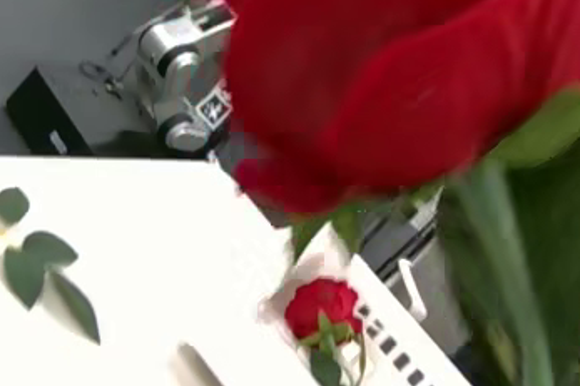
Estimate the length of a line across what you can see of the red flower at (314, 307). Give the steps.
Actual size ~ 8.3 cm
Endpoints: (285, 311), (355, 303)
Apparent size = sqrt((355 - 285)**2 + (311 - 303)**2) = 70 px
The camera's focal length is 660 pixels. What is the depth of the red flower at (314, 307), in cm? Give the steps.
Distance = focal length * actual size / apparent size = 660 * 8.3 / 70 = 78.3 cm
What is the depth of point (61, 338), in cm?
50.1
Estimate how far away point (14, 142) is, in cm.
205.8
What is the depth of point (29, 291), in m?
0.506
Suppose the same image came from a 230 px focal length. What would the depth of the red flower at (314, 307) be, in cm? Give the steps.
Distance = focal length * actual size / apparent size = 230 * 8.3 / 70 = 27.3 cm
